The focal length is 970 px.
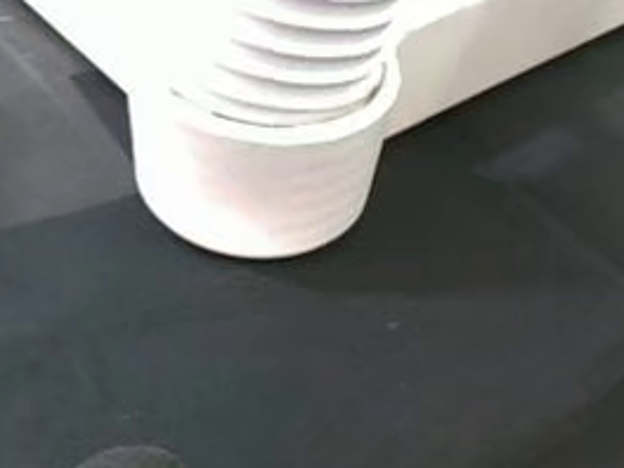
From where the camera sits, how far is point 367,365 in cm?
23.2

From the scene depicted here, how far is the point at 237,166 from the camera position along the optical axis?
22.7cm

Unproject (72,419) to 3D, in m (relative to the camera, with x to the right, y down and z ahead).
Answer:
(-0.051, 0.040, 0.211)

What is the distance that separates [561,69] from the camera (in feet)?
1.08

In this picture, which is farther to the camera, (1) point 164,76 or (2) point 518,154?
(2) point 518,154

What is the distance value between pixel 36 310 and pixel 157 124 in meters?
0.05

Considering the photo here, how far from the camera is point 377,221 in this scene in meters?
0.27

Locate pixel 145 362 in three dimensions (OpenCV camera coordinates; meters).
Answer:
(-0.037, 0.030, 0.223)

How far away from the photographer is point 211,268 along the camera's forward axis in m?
0.25

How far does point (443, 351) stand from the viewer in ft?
0.78

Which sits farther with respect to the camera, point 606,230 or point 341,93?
point 606,230

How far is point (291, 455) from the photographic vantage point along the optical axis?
211mm

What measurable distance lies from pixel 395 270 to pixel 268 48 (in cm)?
7.5

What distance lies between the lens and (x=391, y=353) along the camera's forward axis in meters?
0.24

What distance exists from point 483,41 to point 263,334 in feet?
0.39

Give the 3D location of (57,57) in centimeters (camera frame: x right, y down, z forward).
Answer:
(-7.2, -4.9, 29.6)

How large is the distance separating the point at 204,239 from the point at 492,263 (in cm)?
7.8

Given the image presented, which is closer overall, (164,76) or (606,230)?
(164,76)

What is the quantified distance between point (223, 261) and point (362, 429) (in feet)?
0.19

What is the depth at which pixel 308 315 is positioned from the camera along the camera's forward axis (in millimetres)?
240

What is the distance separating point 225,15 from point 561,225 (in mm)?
122
